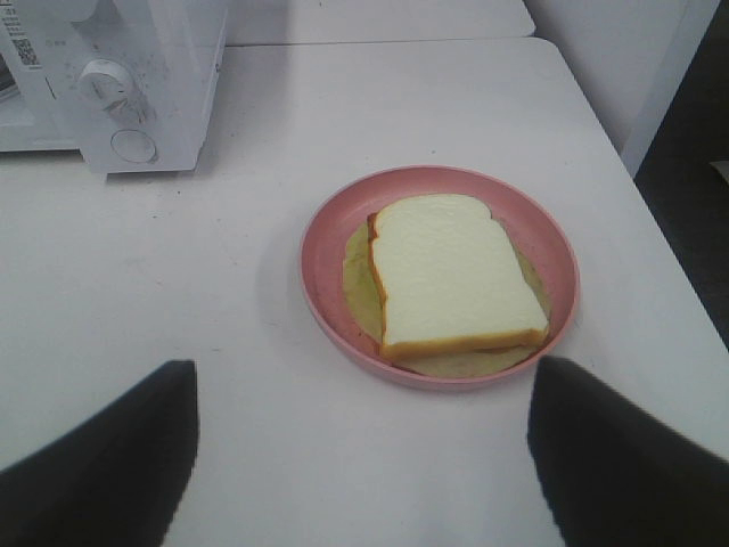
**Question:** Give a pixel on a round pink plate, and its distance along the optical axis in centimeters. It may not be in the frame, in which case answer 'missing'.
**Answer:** x=324, y=234, 45.6 centimeters

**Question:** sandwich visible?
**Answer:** yes

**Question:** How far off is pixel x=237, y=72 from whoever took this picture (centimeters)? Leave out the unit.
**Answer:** 64.9

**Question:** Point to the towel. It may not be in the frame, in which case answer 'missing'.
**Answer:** missing

